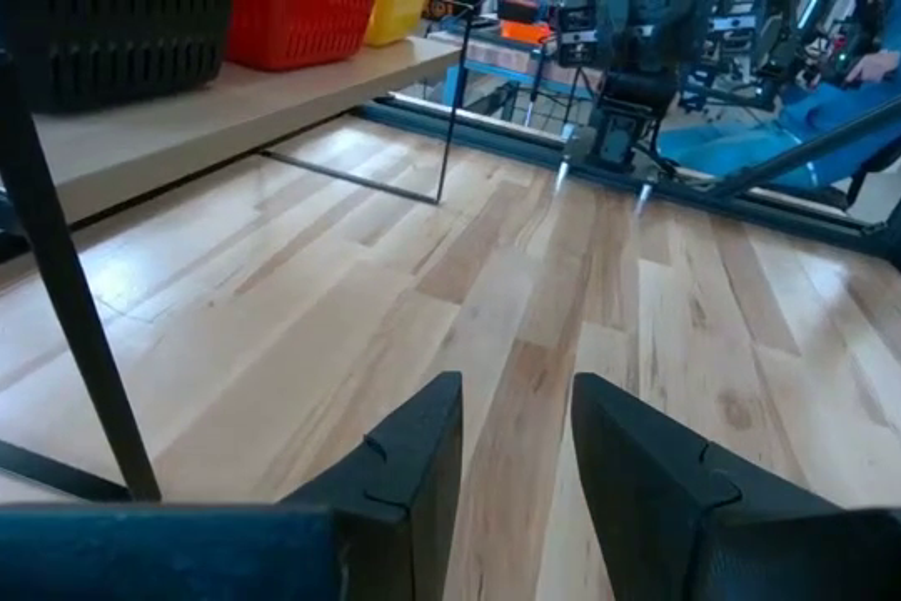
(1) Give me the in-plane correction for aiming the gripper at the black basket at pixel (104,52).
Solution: 0.132 metres left; 0.073 metres up
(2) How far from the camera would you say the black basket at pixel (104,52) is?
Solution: approx. 0.175 metres
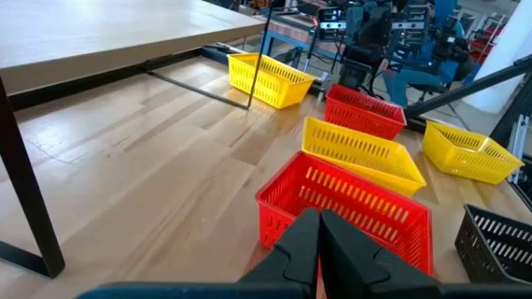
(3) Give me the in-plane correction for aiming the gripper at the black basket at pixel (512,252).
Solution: 0.252 metres right; 0.162 metres down
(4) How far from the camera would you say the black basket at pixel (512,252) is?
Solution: approx. 0.364 metres
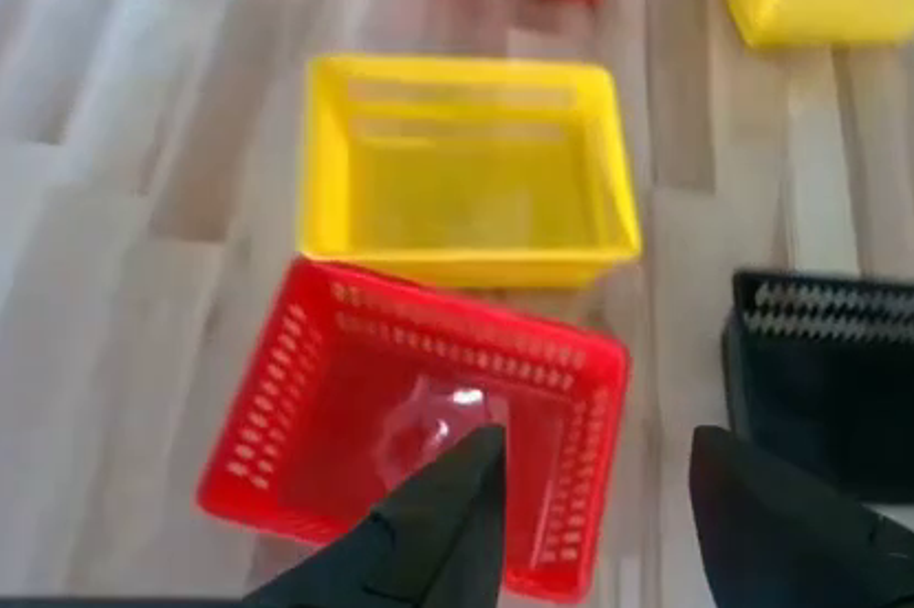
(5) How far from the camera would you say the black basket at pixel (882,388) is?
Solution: approx. 0.397 metres
